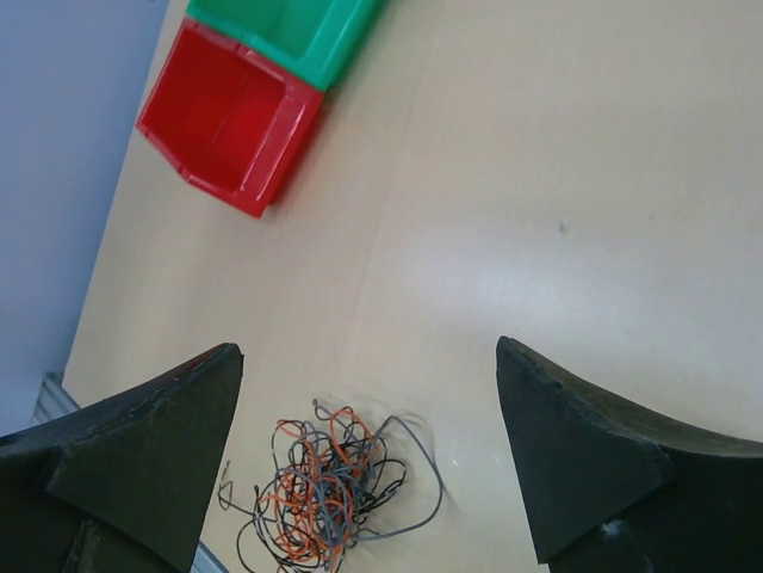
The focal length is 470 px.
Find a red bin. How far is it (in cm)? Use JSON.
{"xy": [227, 114], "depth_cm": 51.7}
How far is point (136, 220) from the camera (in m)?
0.623
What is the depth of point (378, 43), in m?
0.393
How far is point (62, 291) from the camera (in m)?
0.708
